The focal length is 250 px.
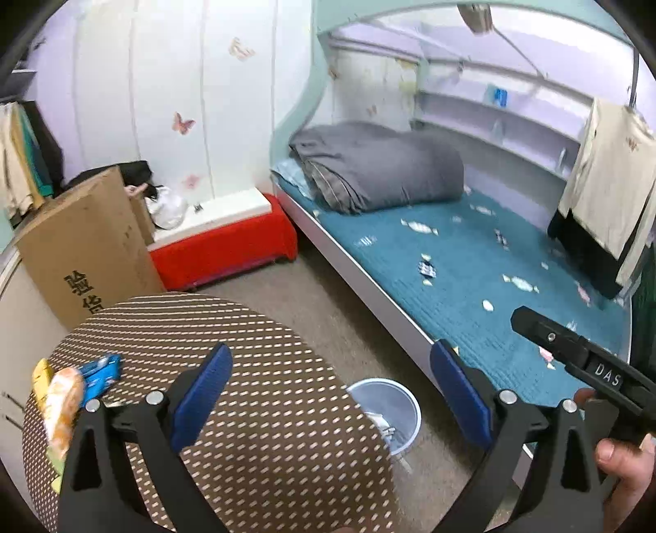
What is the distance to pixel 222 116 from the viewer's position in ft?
3.574

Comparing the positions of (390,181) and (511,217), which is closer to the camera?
(390,181)

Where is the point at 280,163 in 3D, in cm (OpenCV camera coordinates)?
(-29.3, -65.7, 137.8)

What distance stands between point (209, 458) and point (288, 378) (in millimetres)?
126

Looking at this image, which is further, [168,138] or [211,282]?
[211,282]

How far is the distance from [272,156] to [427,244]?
1031 mm

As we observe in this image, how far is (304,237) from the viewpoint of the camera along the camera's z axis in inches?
63.12

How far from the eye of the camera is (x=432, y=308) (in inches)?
27.27

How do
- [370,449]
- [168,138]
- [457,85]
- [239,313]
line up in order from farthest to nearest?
[457,85]
[168,138]
[239,313]
[370,449]

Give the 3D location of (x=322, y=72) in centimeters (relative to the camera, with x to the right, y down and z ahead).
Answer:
(-4.3, -119.7, 114.8)

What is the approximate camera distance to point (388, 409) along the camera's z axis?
0.756 m

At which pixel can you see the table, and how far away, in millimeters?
(254, 431), 205 millimeters

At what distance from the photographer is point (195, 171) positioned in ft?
3.946

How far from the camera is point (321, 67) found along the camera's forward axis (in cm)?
111.9

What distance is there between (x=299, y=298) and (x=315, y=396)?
42.05 inches

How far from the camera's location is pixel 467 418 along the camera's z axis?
69mm

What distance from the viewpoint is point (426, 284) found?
76.8 cm

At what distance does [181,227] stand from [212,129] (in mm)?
568

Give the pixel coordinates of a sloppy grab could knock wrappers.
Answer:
(74,390)
